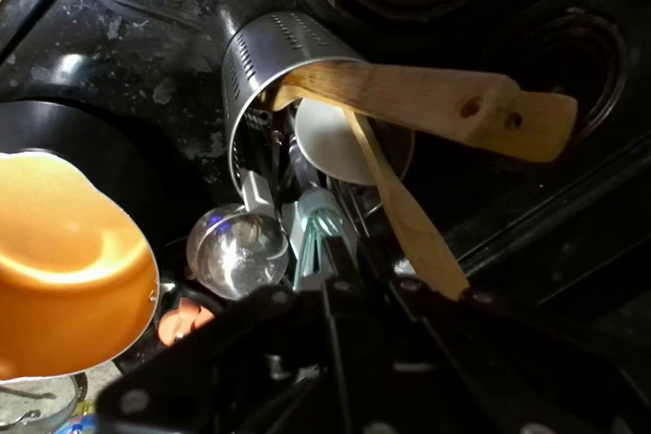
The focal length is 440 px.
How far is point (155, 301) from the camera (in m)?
0.37
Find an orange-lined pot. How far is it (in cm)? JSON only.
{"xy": [20, 202], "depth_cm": 45.0}
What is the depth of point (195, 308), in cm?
35.9
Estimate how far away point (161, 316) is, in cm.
37.9
